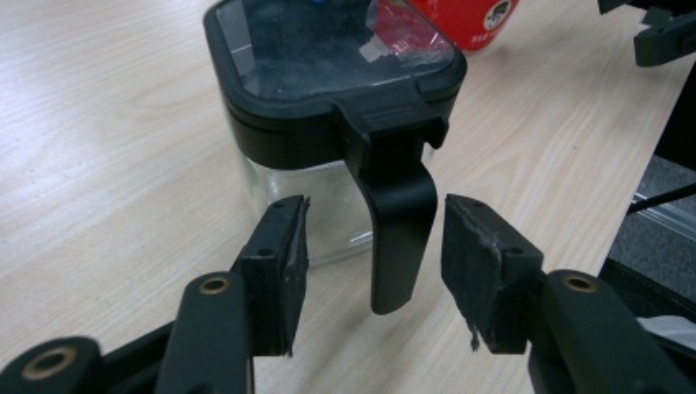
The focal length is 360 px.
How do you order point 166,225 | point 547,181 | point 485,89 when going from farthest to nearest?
1. point 485,89
2. point 547,181
3. point 166,225

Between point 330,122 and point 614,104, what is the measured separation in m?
0.255

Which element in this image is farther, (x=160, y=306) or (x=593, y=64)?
(x=593, y=64)

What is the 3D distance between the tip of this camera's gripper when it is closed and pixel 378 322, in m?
0.055

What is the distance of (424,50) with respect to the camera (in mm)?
113

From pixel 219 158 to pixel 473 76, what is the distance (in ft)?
0.629

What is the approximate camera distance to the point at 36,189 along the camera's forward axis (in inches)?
7.00

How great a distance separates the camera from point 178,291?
14.9cm

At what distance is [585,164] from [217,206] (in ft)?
0.695

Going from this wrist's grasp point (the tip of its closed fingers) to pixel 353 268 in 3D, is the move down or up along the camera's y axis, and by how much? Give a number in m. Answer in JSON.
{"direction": "down", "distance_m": 0.025}

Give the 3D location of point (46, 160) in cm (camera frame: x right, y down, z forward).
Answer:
(-16.2, -2.0, 19.0)

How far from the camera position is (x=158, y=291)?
0.149 meters

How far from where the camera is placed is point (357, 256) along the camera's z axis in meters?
0.165

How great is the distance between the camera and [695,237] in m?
0.929

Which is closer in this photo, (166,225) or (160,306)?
(160,306)

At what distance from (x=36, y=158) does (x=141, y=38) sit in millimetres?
131

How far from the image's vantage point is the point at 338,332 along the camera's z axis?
0.469 feet

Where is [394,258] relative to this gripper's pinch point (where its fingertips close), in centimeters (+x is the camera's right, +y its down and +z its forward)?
(0.2, 0.8, -2.4)

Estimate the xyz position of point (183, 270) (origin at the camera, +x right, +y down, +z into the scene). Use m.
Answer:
(-0.072, 0.032, 0.155)

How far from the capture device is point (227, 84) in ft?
0.332

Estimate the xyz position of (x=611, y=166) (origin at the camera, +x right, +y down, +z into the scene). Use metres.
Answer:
(0.158, -0.018, 0.213)

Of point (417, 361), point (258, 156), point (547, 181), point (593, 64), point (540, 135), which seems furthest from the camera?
point (593, 64)

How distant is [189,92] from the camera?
0.233 m

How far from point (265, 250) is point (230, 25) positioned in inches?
3.31

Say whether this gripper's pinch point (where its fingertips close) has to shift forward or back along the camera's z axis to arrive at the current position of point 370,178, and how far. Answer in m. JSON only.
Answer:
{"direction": "back", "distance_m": 0.033}

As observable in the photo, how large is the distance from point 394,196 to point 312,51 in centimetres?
5.9

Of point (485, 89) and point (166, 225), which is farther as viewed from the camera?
point (485, 89)
